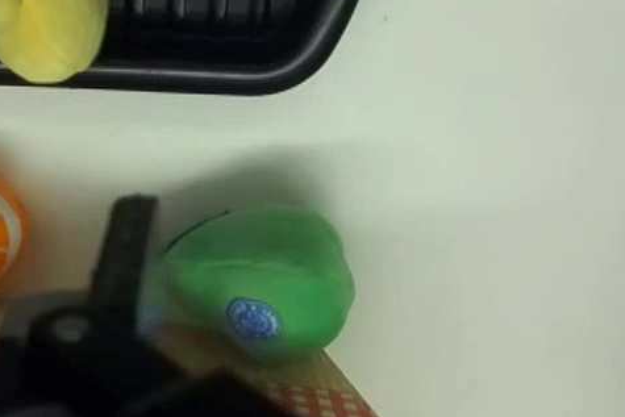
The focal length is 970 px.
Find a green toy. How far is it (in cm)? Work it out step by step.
Pixel: (257, 278)
Edge pixels: (171, 313), (345, 260)
Apparent size = √((345 - 171)² + (313 - 260)²) = 182 px
Real size ≈ 8.0 cm
Depth = focal length × real size / apparent size = 970 × 8.0 / 182 = 42.6 cm
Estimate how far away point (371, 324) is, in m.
0.47
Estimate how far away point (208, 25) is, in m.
0.41
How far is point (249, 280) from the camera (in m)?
0.39
